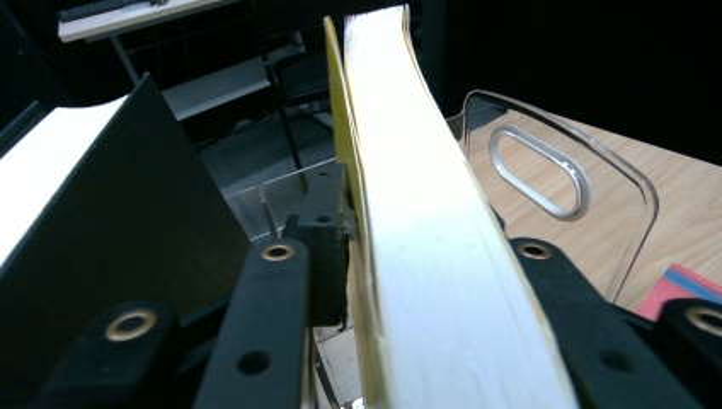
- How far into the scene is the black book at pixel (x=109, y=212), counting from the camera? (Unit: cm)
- 10.4cm
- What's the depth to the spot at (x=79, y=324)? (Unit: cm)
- 8.1cm
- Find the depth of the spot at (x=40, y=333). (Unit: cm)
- 7.2cm
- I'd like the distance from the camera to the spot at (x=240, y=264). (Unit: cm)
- 20.1cm
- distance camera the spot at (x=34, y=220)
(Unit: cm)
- 7.9cm
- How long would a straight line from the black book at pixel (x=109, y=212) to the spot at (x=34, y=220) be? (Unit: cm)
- 2.4cm
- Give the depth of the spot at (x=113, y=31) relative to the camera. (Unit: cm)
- 108.7cm
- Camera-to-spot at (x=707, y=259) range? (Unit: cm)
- 28.9cm
